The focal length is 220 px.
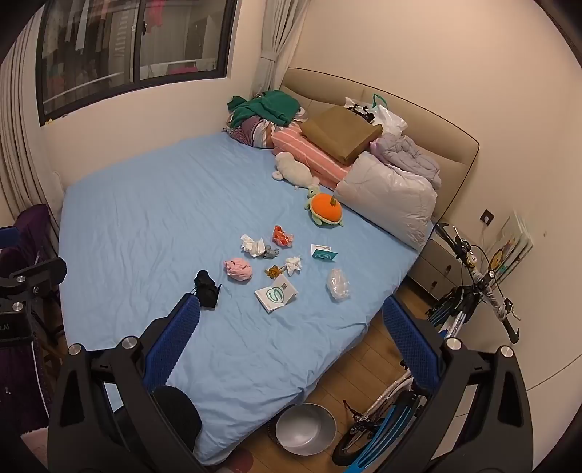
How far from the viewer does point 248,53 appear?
1.406 metres

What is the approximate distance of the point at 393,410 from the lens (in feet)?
1.659

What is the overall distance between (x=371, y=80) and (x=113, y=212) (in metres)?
1.823

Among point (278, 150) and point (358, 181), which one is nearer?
point (358, 181)

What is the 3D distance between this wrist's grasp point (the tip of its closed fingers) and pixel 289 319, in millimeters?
600

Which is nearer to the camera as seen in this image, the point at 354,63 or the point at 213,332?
the point at 213,332

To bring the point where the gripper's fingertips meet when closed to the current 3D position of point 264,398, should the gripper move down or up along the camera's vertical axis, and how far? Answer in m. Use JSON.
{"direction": "down", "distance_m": 0.412}

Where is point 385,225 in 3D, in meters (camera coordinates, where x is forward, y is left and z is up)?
(1.053, -0.474, 0.039)

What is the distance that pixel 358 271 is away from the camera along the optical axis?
2.879ft

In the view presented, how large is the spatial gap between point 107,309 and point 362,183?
1208mm

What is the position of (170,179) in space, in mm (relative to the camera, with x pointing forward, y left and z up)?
(1124, 687, 306)

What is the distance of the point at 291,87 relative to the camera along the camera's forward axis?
1733 millimetres

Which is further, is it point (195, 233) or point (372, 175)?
point (372, 175)

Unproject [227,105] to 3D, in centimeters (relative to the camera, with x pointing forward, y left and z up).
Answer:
(165.0, 54.5, 110.2)

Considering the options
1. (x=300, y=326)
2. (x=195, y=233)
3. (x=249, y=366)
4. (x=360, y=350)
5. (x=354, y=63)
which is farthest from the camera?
(x=354, y=63)

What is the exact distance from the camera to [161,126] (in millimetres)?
1354

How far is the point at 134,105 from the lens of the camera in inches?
43.26

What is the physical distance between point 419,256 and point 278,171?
103.8 cm

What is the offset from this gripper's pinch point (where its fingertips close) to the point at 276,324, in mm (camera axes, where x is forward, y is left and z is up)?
(533, 45, -248)

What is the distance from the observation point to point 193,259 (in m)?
0.779

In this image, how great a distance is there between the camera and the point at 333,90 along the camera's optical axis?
147.6 centimetres

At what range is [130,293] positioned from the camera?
2.011 feet

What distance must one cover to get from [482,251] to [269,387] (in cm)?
159.0

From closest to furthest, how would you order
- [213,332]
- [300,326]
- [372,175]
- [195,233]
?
[213,332] < [300,326] < [195,233] < [372,175]

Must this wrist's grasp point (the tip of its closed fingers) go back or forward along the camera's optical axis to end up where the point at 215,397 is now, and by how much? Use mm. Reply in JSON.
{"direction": "forward", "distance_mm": 333}

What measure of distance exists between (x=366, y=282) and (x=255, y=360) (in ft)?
1.698

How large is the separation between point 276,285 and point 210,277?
0.758ft
